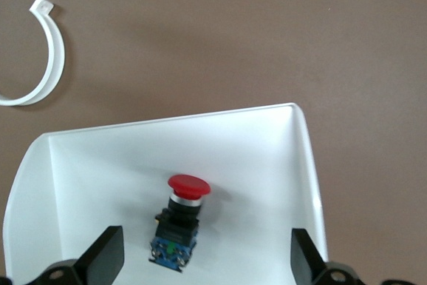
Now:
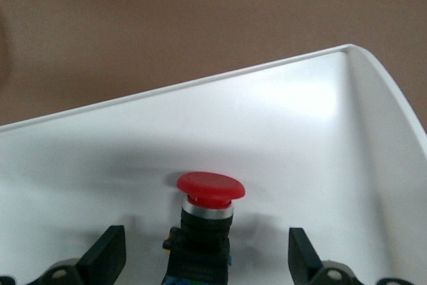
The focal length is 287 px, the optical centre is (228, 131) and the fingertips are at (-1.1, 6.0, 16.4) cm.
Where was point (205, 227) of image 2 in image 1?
[182, 210]
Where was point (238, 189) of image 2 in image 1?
[206, 189]
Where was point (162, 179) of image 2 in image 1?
[161, 176]
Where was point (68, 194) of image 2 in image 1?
[104, 177]
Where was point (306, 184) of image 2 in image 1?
[254, 191]
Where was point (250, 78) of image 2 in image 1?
[228, 117]
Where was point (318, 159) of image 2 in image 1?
[263, 176]
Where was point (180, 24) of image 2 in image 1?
[199, 59]
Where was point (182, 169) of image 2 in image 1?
[174, 171]
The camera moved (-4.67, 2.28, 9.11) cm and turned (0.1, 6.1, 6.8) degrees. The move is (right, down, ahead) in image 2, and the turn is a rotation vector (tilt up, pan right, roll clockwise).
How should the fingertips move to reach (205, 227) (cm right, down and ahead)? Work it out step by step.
Same point in image 1: (182, 210)
Lens distortion: small
Without the rotation = (182, 210) rotated by (-0.1, -6.1, -6.8) degrees = (160, 219)
Shift in x = 160 - 205 = -45 px
Pixels from centre = 160 - 228 = -68 px
Depth = (focal length × move right - pixels from centre × move ahead) / shift = (287 × (-4.67) - (-68) × 9.11) / (-45) = (-1340.29 - (-619.48)) / (-45) = -720.81 / (-45) = 16.0 cm
Right of the camera = (x - centre x) × depth / focal length = (205 - 228) × 16.0 / 287 = -1.3 cm
Down from the camera = (y - centre y) × depth / focal length = (227 - 131) × 16.0 / 287 = 5.4 cm
Offset = (right, down, depth) - fingertips = (-1.3, 5.4, 16.0) - (-1.1, 6.0, 16.4) = (-0.2, -0.6, -0.4) cm
Between the fingers? yes
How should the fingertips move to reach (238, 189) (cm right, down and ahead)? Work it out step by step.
Same point in image 1: (206, 189)
Lens distortion: small
Without the rotation = (206, 189) rotated by (-0.1, -6.1, -6.8) degrees = (182, 194)
Shift in x = 182 - 238 = -56 px
Pixels from centre = 182 - 228 = -46 px
Depth = (focal length × move right - pixels from centre × move ahead) / shift = (287 × (-4.67) - (-46) × 9.11) / (-56) = (-1340.29 - (-419.06)) / (-56) = -921.23 / (-56) = 16.5 cm
Right of the camera = (x - centre x) × depth / focal length = (238 - 228) × 16.5 / 287 = 0.6 cm
Down from the camera = (y - centre y) × depth / focal length = (189 - 131) × 16.5 / 287 = 3.3 cm
Offset = (right, down, depth) - fingertips = (0.6, 3.3, 16.5) - (-1.1, 6.0, 16.4) = (1.7, -2.7, 0.1) cm
Between the fingers? no
